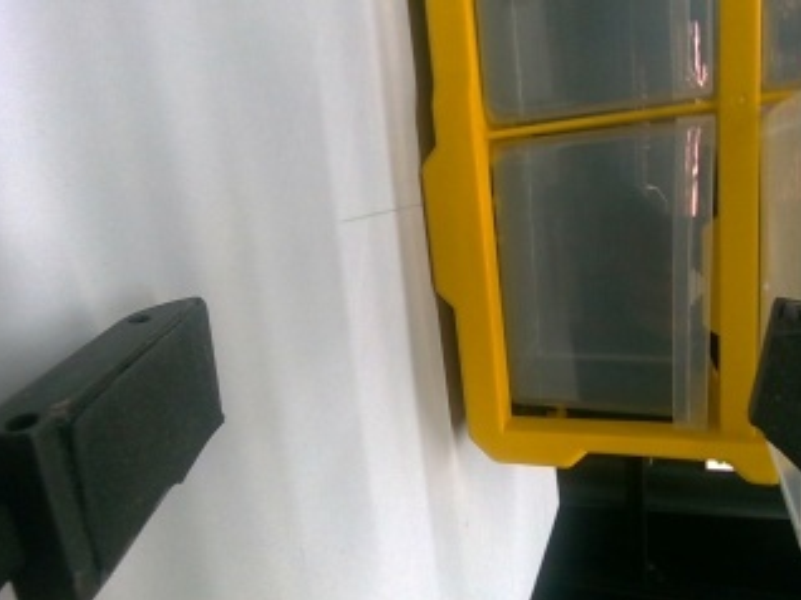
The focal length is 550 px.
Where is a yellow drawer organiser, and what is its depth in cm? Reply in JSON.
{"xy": [550, 439], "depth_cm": 22.5}
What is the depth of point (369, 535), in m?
0.174
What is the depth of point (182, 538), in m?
0.106
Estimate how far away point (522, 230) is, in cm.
22.0
